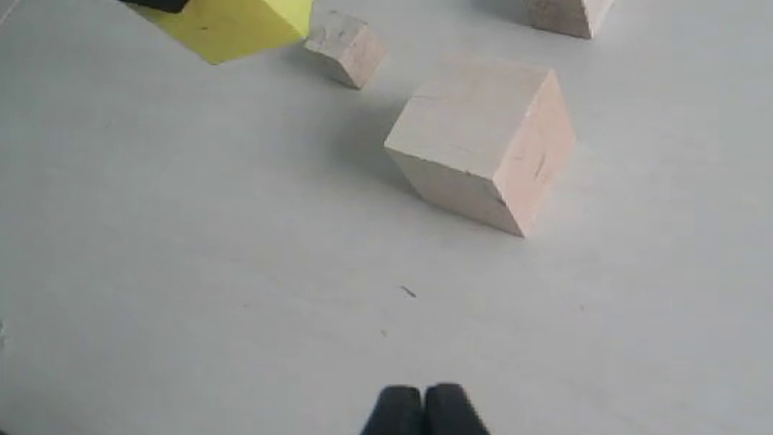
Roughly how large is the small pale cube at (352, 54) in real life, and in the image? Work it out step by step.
Actual span ≈ 5.4 cm
Opposite edges: (322, 24), (372, 74)
Apparent span = √((372 - 322)² + (74 - 24)²) = 71 px
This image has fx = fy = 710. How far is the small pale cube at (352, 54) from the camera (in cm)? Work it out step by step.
Distance from the camera = focal length · actual span / apparent span = 710 · 5.4 / 71 = 54.0 cm
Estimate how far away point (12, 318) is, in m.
0.613
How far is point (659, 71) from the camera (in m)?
0.481
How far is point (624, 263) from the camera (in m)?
0.434
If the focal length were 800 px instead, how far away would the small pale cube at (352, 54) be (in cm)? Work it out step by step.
Distance from the camera = focal length · actual span / apparent span = 800 · 5.4 / 71 = 60.8 cm
